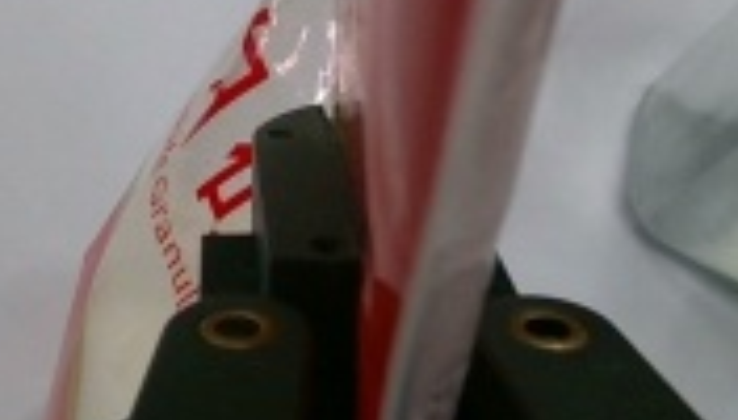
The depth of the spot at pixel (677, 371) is 279 millimetres.
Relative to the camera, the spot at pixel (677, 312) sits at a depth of 289 millimetres.
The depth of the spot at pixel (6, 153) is 230 millimetres.
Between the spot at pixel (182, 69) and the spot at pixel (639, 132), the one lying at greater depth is the spot at pixel (639, 132).
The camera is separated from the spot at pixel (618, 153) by 312 millimetres.
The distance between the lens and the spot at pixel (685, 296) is 293 millimetres.
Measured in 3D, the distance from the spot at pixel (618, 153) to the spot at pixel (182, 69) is 146 millimetres.
